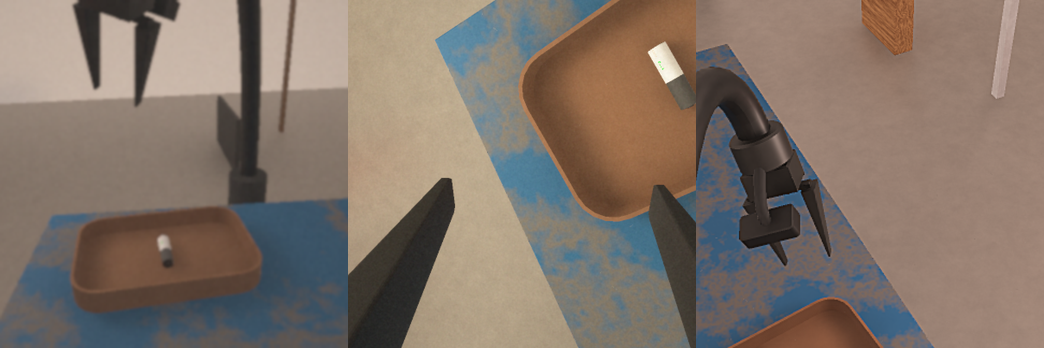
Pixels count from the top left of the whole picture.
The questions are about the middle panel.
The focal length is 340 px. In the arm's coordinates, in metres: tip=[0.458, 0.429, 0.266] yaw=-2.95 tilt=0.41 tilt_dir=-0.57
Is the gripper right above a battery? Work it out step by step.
Battery: pixel (673, 76)
Going straight down, the gripper lands at: (631, 112)
Gap right in the image ≈ 0.038 m
Gap up in the image ≈ 0.038 m
Image right, in the arm's axes = (cos(yaw), sin(yaw)) = (cos(-2.95), sin(-2.95)) = (-0.982, -0.190)
Image up, in the arm's axes = (-sin(yaw), cos(yaw)) = (0.190, -0.982)
Move = gap right × image right + gap up × image up = 0.038 × (-0.982, -0.190) + 0.038 × (0.190, -0.982) = (-0.030, -0.045) m
Goal = tip + move = (0.458, 0.429) + (-0.030, -0.045) = (0.428, 0.384) m
Length of the move = √((-0.030)² + (-0.045)²) = 0.054 m
Lined up (within 0.02 m)? 0.054 ≥ 0.02, so no
